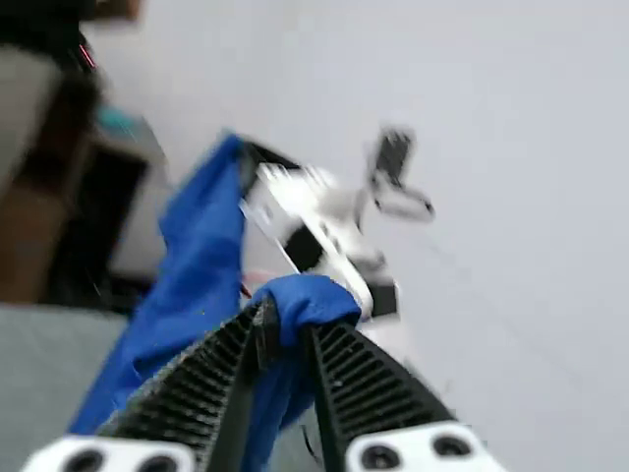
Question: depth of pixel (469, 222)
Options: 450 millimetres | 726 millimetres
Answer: 726 millimetres

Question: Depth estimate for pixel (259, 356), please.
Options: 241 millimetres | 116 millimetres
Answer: 116 millimetres

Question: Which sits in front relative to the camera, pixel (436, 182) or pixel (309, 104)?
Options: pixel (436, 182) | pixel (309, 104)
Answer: pixel (436, 182)

